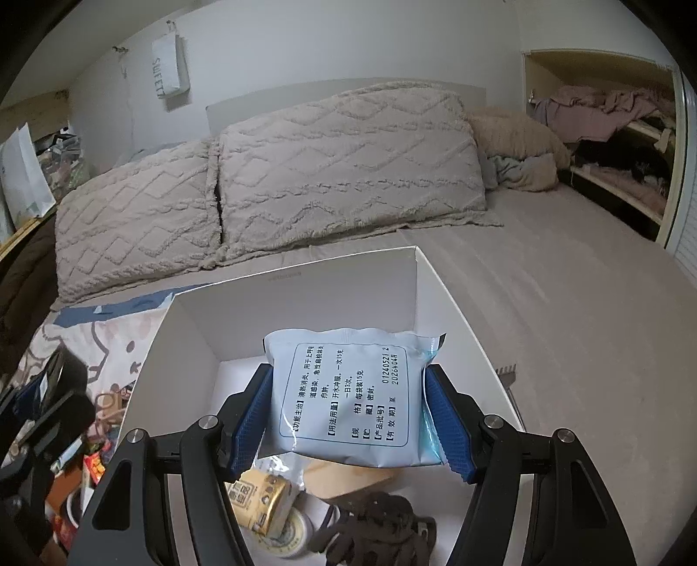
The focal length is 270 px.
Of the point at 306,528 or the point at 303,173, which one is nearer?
the point at 306,528

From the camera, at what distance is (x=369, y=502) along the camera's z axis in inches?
5.73

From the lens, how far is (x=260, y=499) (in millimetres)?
151

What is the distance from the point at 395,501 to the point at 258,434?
0.411ft

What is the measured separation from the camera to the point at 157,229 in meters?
0.515

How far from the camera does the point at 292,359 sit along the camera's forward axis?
11.2 cm

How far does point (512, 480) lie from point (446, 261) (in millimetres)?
445

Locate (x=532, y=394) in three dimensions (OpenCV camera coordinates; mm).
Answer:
(204, 106, 238)

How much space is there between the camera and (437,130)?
533 millimetres

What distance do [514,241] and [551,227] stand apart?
0.163 meters

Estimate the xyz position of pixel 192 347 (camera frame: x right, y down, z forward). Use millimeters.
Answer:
(-175, 52, 257)

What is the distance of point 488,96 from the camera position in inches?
31.39

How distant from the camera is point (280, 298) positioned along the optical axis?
264mm

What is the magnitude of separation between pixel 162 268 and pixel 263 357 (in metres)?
0.422

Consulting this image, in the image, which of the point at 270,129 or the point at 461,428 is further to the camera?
the point at 270,129

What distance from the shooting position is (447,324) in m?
0.201

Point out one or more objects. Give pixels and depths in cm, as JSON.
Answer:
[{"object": "white box", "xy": [305, 300], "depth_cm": 27.0}, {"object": "yellow packet", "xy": [263, 500], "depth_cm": 15.1}]

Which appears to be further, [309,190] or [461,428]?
[309,190]
